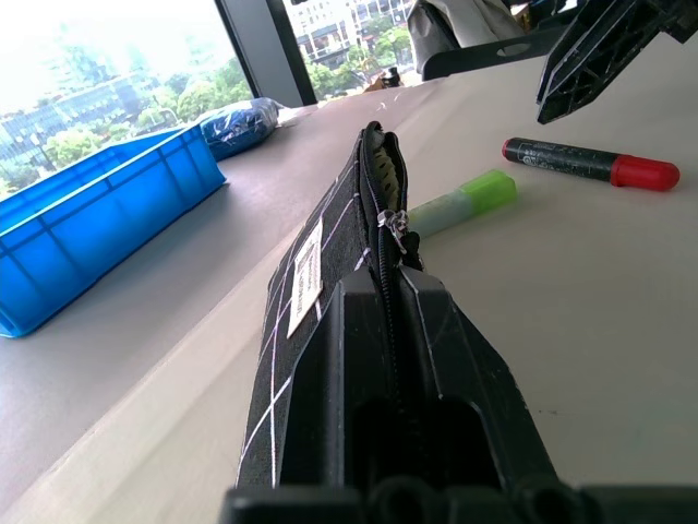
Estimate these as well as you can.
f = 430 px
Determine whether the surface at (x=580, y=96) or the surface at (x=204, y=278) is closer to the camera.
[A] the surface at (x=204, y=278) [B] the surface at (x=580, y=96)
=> B
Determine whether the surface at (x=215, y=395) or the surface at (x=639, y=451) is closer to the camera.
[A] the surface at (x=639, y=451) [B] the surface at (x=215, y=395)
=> A
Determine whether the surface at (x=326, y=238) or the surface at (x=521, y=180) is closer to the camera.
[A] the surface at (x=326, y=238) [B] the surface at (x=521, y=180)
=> A
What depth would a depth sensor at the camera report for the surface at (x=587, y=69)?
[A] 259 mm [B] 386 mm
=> A
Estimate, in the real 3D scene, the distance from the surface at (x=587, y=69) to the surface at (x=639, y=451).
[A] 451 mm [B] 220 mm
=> B
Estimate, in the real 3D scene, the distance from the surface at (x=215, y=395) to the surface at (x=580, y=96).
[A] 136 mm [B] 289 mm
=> B
